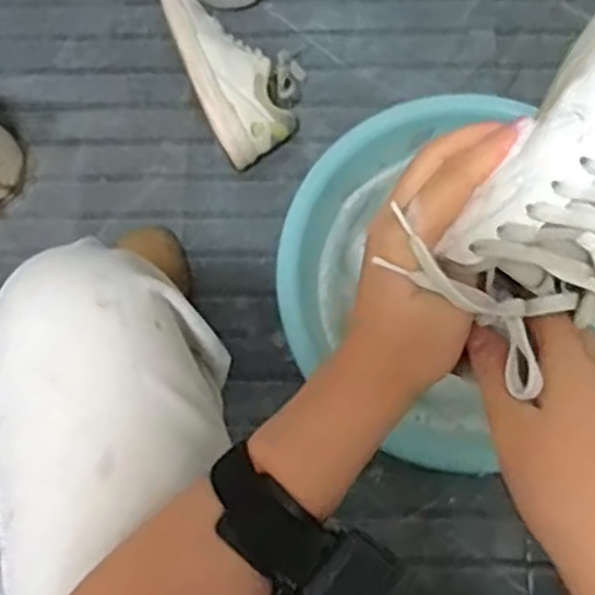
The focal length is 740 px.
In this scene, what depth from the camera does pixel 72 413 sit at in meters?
0.38

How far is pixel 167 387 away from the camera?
0.39 metres

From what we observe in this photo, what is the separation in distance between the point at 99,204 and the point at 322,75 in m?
0.30

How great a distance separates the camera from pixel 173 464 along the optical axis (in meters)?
0.39

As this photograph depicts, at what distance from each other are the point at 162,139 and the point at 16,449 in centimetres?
56.7

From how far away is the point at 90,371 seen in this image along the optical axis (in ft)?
1.23

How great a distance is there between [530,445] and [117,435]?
0.657 feet

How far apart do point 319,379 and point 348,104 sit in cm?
55.5

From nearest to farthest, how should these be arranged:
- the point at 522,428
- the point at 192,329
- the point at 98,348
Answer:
the point at 522,428, the point at 98,348, the point at 192,329

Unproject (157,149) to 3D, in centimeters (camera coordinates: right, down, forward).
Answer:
(-16.6, -18.0, 88.1)

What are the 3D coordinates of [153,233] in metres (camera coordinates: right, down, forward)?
(-0.163, -0.075, 0.846)

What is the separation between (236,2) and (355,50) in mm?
153

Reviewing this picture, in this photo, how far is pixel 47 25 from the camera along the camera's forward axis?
2.968 feet

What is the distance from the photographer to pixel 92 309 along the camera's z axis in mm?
387

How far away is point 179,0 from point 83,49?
156 millimetres

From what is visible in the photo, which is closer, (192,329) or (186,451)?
(186,451)

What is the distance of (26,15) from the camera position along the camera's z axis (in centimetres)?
91.0

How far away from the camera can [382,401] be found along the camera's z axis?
35.5cm

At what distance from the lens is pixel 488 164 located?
327 mm

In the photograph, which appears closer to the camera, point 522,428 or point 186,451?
point 522,428

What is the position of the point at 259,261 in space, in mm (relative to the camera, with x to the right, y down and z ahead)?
(-43, -43, 841)

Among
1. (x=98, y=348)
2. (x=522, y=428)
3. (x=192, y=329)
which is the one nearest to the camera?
(x=522, y=428)
